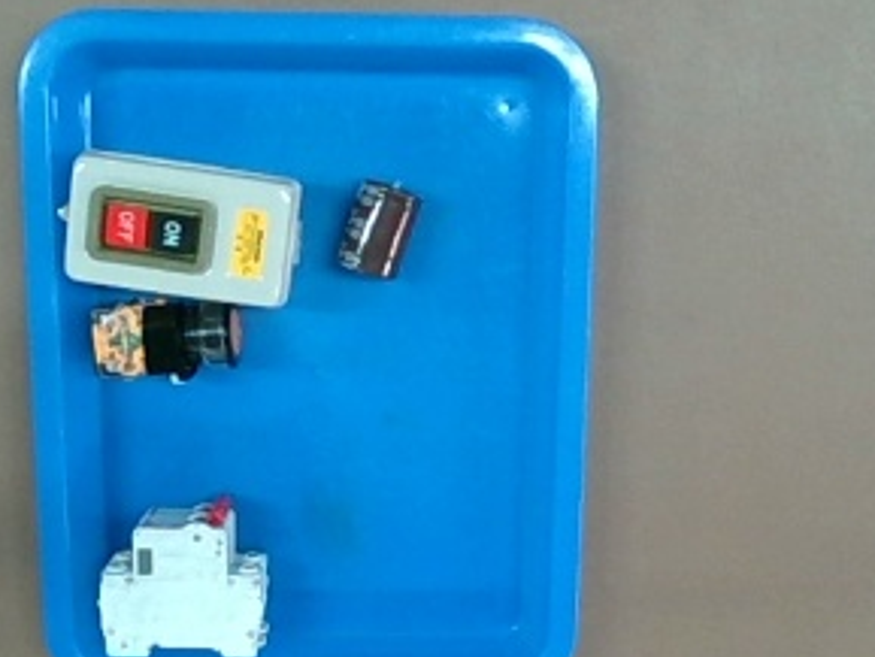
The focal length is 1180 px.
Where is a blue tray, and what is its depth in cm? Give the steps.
Position in the image: (395, 434)
Opposite edges: (34, 355), (585, 355)
Size in the image = 585 − 34 = 551 px
Physical size ≈ 26.0 cm
Distance = focal length × physical size / size in the image = 1180 × 26.0 / 551 = 55.7 cm
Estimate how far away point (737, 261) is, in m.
0.582
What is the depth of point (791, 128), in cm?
57.0
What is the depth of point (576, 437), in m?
0.569
